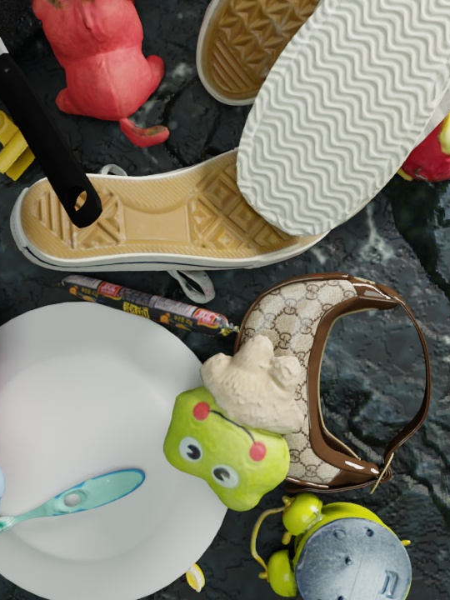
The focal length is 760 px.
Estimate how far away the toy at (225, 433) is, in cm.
52.5
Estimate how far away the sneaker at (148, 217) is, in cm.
55.8
